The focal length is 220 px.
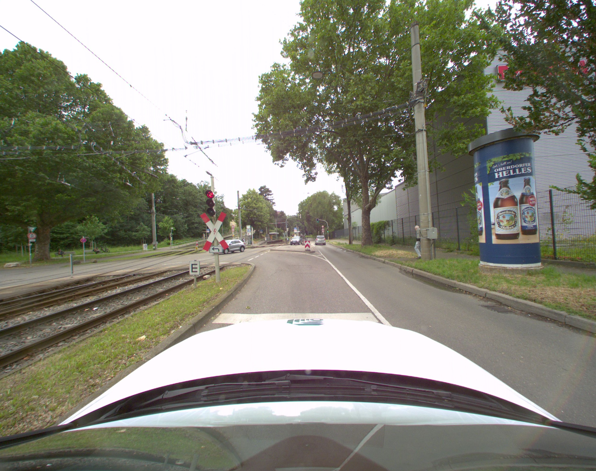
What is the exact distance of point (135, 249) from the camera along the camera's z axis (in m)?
43.9

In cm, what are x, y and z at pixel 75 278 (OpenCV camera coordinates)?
(-1145, 223, 1126)

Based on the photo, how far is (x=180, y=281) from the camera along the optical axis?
369 inches

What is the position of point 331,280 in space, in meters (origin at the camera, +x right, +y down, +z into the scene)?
(1.00, 1.56, 7.61)

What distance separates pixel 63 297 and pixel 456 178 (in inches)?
901

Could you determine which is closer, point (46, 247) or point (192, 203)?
point (46, 247)

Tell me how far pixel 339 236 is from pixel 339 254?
41045mm

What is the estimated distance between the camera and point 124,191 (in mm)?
25325

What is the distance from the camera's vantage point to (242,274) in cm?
856

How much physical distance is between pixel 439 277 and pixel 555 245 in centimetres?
487

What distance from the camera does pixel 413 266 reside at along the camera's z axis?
31.2ft

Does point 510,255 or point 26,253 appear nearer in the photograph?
point 510,255

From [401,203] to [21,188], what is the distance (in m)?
39.2

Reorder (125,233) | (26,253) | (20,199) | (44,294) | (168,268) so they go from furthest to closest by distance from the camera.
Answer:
1. (125,233)
2. (26,253)
3. (20,199)
4. (168,268)
5. (44,294)

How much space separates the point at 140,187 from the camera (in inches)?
1093

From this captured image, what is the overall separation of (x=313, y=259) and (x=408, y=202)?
16.7 meters

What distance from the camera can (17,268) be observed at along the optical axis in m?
20.8

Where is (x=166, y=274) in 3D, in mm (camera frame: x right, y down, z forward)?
(-7200, 2117, 11820)

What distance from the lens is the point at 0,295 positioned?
7807 millimetres

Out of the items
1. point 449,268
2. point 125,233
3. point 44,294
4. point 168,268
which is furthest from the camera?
point 125,233

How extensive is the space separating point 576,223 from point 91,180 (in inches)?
1635

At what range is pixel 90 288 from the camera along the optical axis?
29.8ft

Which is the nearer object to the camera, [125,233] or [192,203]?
[125,233]
